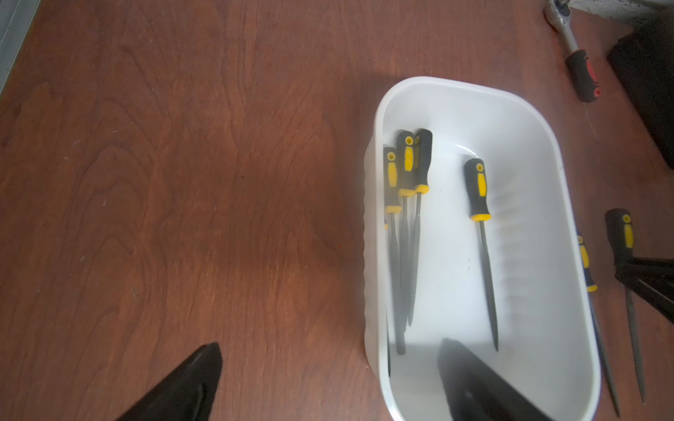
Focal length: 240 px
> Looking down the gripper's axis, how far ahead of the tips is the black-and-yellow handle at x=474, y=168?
7.1 inches.
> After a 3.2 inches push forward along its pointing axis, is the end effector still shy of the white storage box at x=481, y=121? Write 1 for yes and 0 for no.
1
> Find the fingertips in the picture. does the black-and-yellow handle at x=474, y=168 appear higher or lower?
Higher.
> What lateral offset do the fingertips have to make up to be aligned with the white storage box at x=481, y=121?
Right: 6.1 inches.
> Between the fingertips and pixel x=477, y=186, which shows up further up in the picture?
Pixel x=477, y=186.
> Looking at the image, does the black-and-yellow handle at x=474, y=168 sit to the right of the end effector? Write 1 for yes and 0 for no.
1
